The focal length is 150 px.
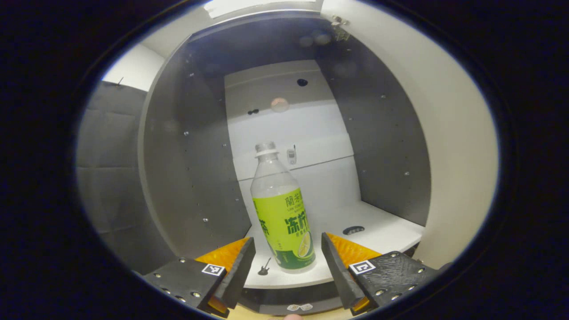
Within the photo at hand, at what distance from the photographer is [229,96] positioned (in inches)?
16.76

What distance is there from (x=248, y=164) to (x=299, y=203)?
28.5 cm

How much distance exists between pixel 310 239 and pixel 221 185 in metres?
0.230

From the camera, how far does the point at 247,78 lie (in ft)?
1.411

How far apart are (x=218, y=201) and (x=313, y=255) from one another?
0.215 m

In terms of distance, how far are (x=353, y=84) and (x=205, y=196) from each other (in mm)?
437

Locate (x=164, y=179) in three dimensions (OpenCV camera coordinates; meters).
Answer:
(-0.154, 0.026, 0.134)

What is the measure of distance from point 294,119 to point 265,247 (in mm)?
402

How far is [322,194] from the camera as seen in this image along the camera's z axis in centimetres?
40.4

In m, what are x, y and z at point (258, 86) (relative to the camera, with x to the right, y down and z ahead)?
(-0.089, -0.299, 0.427)

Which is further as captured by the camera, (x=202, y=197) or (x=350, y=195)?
(x=350, y=195)

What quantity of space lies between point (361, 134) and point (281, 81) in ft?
1.103

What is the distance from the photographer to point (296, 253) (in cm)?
15.1

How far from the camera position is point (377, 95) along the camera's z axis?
0.211 metres

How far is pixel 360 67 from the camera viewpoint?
0.707 ft

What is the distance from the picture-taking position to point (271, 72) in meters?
0.431

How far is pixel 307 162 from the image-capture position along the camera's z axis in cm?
40.8

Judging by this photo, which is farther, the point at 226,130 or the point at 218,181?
the point at 226,130

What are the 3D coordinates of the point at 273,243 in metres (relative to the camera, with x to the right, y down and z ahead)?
(-0.013, 0.117, 0.154)

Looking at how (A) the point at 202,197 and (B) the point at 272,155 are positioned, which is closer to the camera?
(B) the point at 272,155

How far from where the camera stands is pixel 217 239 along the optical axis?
203mm

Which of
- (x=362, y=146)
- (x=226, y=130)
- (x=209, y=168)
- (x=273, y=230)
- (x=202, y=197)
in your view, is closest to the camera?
(x=273, y=230)

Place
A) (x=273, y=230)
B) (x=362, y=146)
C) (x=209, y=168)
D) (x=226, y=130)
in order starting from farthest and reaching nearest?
(x=226, y=130) > (x=362, y=146) > (x=209, y=168) > (x=273, y=230)
